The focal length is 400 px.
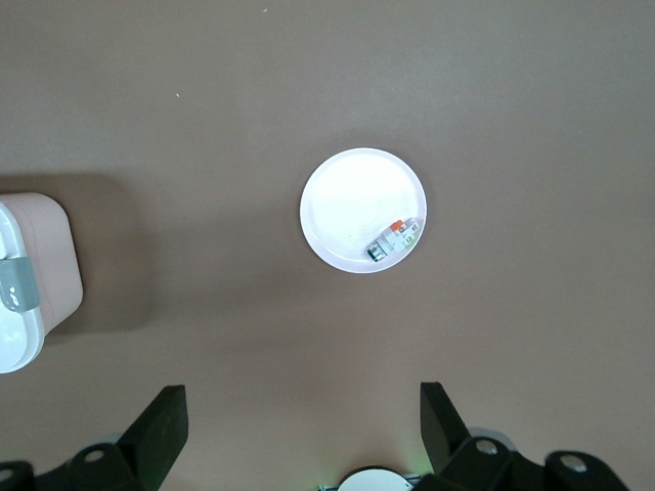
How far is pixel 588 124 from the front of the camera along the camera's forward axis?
563mm

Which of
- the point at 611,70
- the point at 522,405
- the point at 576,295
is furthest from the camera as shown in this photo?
the point at 522,405

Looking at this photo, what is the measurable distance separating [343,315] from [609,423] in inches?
19.90

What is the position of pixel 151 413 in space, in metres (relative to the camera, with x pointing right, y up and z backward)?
(-0.057, -0.053, -0.126)

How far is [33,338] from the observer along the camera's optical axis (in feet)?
1.58

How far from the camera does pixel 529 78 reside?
549mm

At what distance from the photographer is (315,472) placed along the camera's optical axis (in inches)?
27.88

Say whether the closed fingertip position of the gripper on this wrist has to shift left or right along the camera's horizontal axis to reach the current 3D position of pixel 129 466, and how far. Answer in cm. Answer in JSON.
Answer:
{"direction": "left", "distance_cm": 4.2}

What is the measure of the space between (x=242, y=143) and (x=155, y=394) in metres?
0.45

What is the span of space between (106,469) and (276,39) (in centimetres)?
55.8

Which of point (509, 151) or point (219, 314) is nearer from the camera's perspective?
point (509, 151)

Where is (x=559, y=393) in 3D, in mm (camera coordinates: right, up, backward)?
(390, -249, -667)

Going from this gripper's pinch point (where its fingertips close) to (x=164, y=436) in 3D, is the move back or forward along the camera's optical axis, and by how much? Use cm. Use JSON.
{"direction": "back", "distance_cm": 3.5}

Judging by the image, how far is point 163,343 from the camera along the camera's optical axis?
0.65 m

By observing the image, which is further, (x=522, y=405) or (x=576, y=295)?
(x=522, y=405)

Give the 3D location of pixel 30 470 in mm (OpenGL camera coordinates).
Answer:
(-77, -57, -101)

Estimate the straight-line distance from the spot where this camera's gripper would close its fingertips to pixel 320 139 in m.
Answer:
0.46

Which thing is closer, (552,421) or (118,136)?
(118,136)

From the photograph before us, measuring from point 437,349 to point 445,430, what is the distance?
0.56 m

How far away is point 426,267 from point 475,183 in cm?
14.5

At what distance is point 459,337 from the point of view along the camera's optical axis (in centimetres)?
64.3

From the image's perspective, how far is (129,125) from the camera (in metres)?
0.57

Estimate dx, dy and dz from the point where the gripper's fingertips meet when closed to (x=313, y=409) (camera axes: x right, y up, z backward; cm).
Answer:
(-1.7, -21.9, -51.4)

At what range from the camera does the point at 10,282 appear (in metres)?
0.46

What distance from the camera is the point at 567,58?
54.2 centimetres

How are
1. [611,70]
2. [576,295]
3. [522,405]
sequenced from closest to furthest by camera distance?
1. [611,70]
2. [576,295]
3. [522,405]

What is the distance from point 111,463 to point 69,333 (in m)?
0.67
